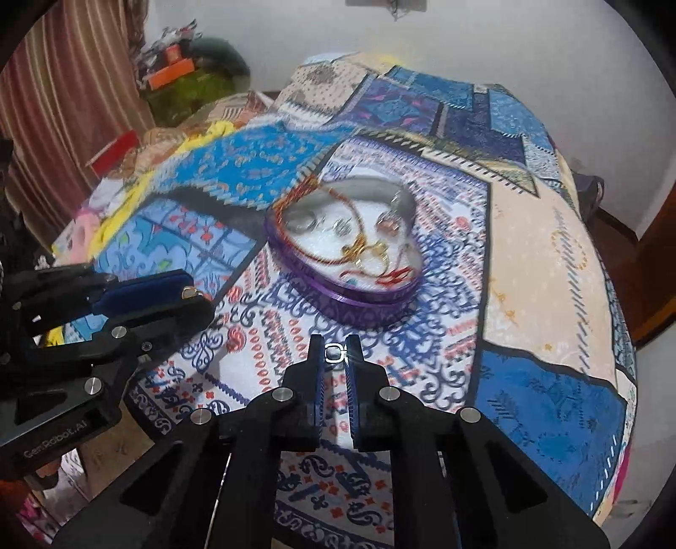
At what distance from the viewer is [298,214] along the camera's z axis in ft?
0.557

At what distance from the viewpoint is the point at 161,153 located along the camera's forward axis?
0.690 meters

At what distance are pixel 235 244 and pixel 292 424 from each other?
0.520 ft

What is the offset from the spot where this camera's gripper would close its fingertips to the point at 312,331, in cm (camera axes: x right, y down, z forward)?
(-1.1, -0.8, 1.5)

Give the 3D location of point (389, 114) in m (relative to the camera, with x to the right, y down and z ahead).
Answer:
(0.124, -0.342, 0.454)

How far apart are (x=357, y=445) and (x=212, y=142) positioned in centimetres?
38.2

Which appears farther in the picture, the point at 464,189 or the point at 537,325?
the point at 464,189

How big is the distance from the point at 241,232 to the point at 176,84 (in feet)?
5.158

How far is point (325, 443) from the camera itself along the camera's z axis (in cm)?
10.3

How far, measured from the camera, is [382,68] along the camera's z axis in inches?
21.99

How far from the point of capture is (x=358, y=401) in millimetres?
76

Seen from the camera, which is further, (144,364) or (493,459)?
(144,364)

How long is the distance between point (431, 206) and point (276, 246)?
0.143 meters

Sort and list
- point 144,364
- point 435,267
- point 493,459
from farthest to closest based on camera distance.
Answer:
1. point 435,267
2. point 144,364
3. point 493,459

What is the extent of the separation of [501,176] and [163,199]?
379mm

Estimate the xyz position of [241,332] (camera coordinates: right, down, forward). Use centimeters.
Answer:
(-5.2, 3.1, 14.5)

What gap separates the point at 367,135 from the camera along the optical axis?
27.3cm

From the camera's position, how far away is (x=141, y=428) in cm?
9.4

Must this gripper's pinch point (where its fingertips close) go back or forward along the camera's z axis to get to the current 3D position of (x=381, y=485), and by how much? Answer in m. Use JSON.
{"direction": "back", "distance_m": 0.045}

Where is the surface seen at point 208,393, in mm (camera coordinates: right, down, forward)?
(-66, 62, 121)

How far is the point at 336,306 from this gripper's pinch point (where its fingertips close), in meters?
0.023

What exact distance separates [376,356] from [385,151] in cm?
21.8

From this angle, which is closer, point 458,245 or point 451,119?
point 458,245

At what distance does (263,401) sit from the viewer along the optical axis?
0.072 m

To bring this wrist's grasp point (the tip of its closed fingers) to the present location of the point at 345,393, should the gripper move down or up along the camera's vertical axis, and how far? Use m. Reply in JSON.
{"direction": "down", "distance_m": 0.020}

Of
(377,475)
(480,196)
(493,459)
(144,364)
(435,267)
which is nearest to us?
(493,459)

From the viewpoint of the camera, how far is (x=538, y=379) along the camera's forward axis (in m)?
0.112
